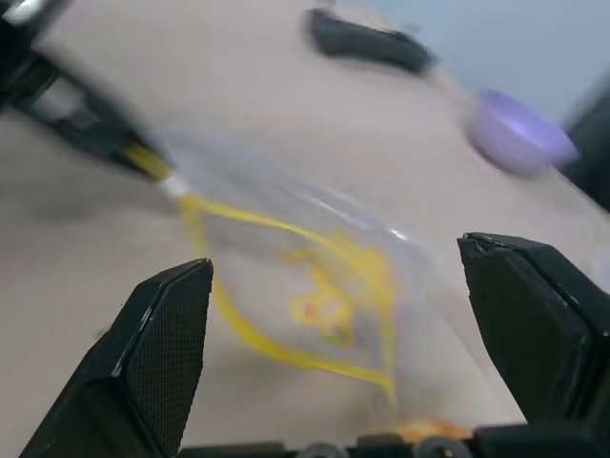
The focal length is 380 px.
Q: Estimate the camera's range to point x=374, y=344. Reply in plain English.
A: Point x=374, y=344 has a depth from the camera of 8.8 in.
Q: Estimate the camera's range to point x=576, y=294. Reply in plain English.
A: Point x=576, y=294 has a depth from the camera of 2.5 in.
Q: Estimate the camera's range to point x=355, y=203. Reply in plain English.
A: Point x=355, y=203 has a depth from the camera of 11.8 in.
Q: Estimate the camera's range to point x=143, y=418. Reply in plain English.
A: Point x=143, y=418 has a depth from the camera of 2.5 in.
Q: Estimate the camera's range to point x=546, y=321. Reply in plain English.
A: Point x=546, y=321 has a depth from the camera of 2.5 in.
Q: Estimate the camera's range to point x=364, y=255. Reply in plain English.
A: Point x=364, y=255 has a depth from the camera of 10.5 in.
